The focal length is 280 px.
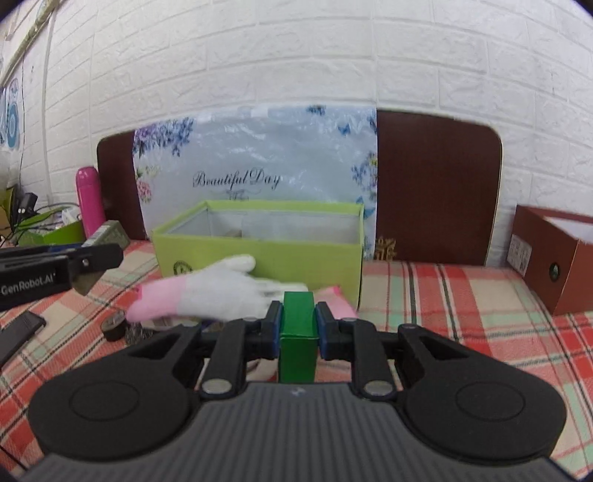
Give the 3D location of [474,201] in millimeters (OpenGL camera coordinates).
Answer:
(281, 63, -370)

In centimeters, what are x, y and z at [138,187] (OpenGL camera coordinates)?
(-33.8, 11.4, -51.1)

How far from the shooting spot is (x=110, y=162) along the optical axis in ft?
1.718

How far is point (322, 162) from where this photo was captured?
41.3cm

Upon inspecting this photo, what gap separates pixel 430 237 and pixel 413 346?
1.260 feet

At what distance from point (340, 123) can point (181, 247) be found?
288 millimetres

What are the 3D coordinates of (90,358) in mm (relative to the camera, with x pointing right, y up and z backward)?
(-238, -135, -229)

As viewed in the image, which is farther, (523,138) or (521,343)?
(523,138)

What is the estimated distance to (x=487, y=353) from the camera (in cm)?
22.5

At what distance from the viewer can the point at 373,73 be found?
0.362m

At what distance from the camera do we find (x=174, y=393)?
50 mm

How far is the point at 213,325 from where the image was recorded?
0.238 m

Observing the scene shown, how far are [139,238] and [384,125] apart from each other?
1.840 feet

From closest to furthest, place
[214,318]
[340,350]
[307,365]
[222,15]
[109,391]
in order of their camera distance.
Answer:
[109,391] < [340,350] < [307,365] < [214,318] < [222,15]

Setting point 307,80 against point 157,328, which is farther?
point 307,80

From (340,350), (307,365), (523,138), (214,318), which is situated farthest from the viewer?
(523,138)

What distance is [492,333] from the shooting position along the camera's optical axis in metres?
0.248

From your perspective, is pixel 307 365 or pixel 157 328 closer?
pixel 307 365

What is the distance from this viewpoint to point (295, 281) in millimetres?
310

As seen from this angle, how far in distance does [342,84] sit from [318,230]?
0.790ft

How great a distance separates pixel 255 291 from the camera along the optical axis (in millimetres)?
243

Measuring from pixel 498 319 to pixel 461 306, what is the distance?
0.054 metres

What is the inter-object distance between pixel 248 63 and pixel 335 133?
8.00 inches
